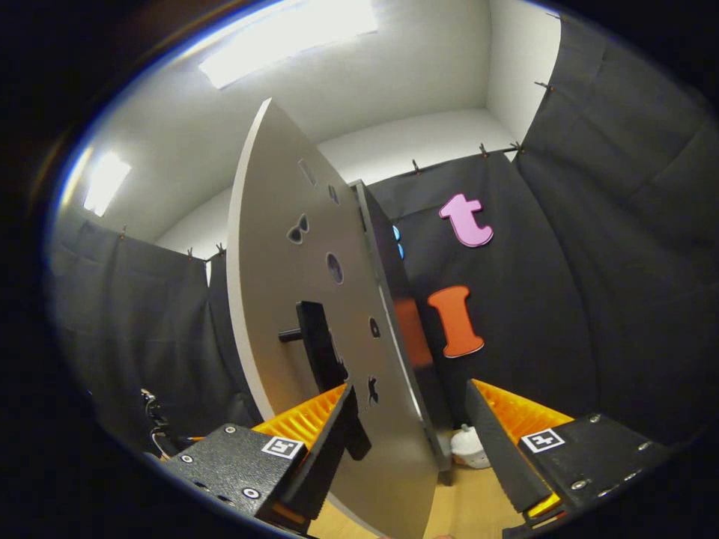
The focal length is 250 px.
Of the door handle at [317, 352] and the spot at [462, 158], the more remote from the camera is the spot at [462, 158].
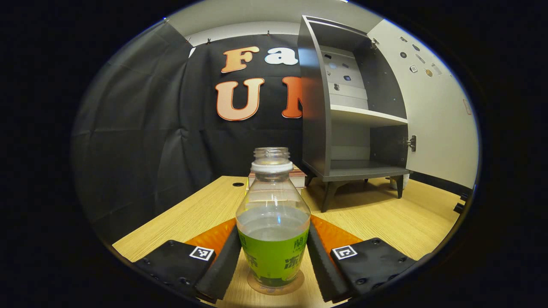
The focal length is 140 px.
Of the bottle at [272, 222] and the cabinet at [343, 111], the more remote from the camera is the cabinet.
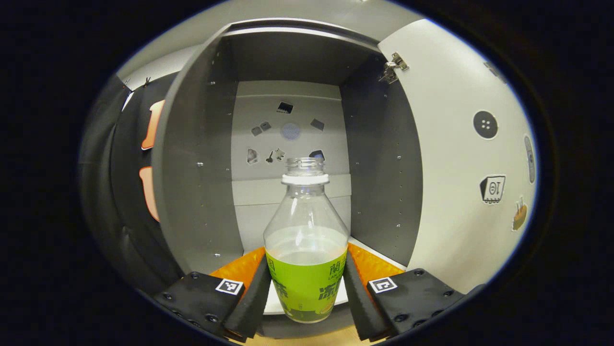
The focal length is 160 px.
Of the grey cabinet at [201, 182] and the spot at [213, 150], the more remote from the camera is the spot at [213, 150].
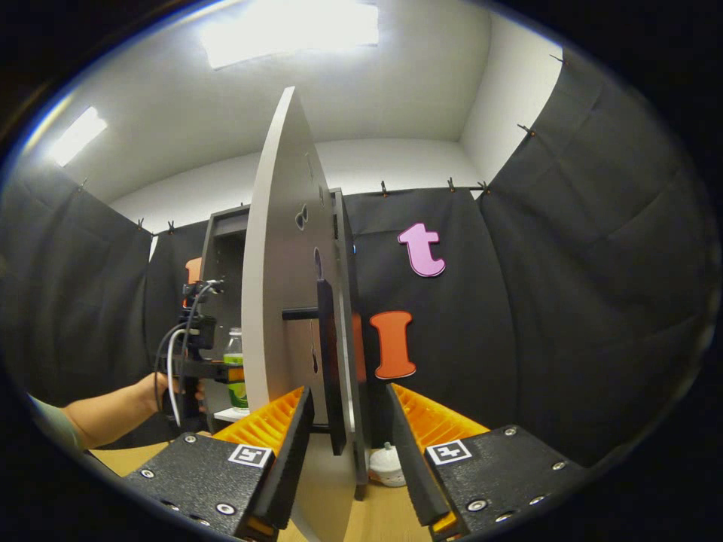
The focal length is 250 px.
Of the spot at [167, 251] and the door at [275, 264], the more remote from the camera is the spot at [167, 251].
